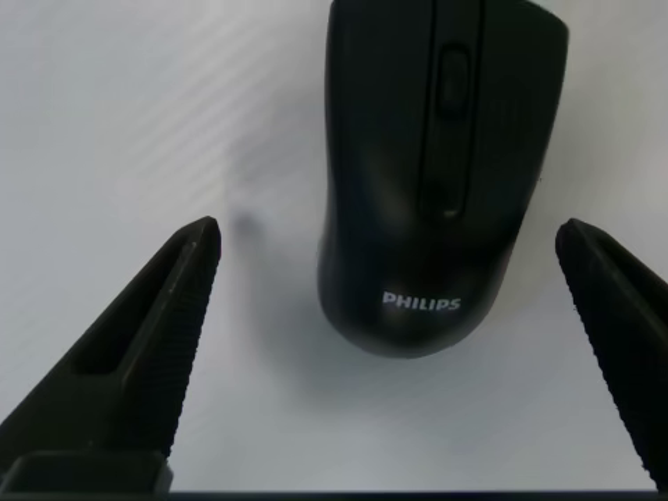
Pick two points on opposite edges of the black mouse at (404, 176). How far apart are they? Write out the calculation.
Real size ≈ 5.1 cm
Opposite edges: (329, 174), (536, 181)
Apparent size = √((536 - 329)² + (181 - 174)²) = 207 px
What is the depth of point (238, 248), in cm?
14.6
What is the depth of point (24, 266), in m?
0.15
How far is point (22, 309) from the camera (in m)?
0.15
